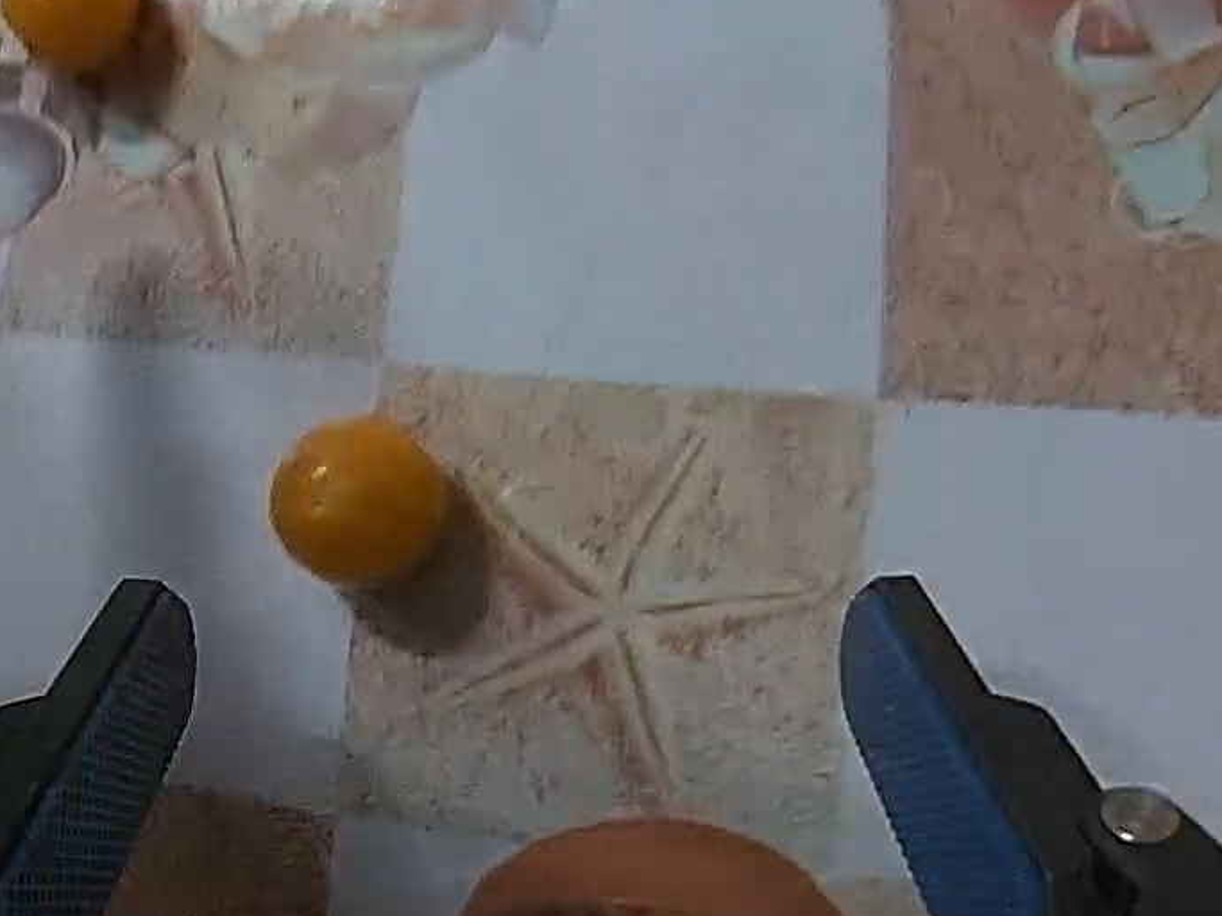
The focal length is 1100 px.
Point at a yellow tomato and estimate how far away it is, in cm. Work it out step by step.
Pixel: (360, 500)
Opposite edges: (299, 437), (420, 569)
Size in the image = √((420 - 299)² + (569 - 437)²) = 179 px
Actual size ≈ 2.2 cm
Depth = focal length × actual size / size in the image = 1100 × 2.2 / 179 = 13.5 cm
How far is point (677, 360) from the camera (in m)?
0.142
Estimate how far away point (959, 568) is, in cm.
13.0
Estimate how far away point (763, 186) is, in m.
0.145
